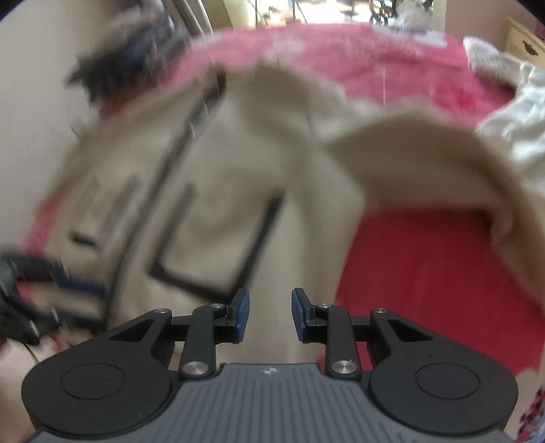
Question: What's the z-distance of the point at 191,157 from the camera? A rough figure will do.
Answer: 30 centimetres.

Question: How do the point at 156,297 and the point at 434,147 compare, which is closer to the camera?
Answer: The point at 434,147.

Question: What distance is the red-pink blanket @ 426,273 from the camera at? A rough figure will do.
Answer: 19 centimetres.

Question: What is the distance between the camera and the point at 396,44? A rough figure will do.
Answer: 37 centimetres.

Question: Estimate depth: the point at 166,104. A rough figure will do.
Answer: 38 centimetres.

Question: Less than 30 centimetres from the camera: is that where the point at 482,314 is?
Answer: Yes.

Question: What depth does the camera see the point at 191,131 at? A rough figure will do.
Answer: 33 centimetres.

